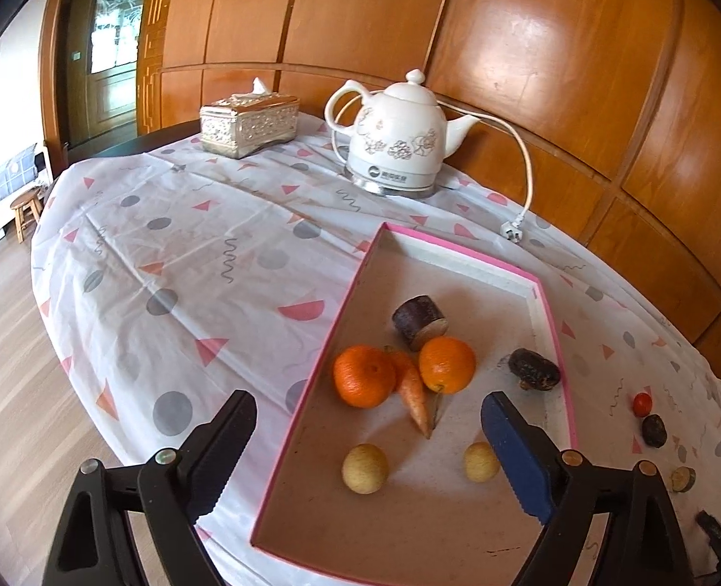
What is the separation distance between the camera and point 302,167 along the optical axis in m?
0.456

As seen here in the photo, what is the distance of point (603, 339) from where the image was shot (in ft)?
0.986

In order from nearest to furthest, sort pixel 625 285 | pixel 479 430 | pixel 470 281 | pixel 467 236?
1. pixel 479 430
2. pixel 470 281
3. pixel 467 236
4. pixel 625 285

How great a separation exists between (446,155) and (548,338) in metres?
0.316

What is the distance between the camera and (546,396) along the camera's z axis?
8.26 inches

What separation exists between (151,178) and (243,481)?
0.468m

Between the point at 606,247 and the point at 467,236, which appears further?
the point at 606,247

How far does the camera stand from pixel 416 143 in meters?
0.379

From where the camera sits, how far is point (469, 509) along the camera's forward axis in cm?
14.2

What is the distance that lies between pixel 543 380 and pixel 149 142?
0.807 metres

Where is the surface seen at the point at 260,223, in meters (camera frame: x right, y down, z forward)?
(-0.111, -0.078, 0.320)

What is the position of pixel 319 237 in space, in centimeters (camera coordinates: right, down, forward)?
(-4.3, -5.9, 31.8)

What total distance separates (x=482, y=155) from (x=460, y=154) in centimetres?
4.2

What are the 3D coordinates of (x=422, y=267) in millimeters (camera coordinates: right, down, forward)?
(64, -26, 308)

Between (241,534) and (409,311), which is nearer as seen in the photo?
(241,534)

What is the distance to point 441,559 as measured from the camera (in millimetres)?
117

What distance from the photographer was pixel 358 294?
0.848ft

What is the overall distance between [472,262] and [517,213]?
237 mm

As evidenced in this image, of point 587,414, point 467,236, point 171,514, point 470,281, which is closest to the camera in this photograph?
point 171,514

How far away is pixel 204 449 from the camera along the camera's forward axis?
70 millimetres

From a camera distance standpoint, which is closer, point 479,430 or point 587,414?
point 479,430

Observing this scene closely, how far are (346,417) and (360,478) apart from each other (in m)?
0.048

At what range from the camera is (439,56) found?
0.408m
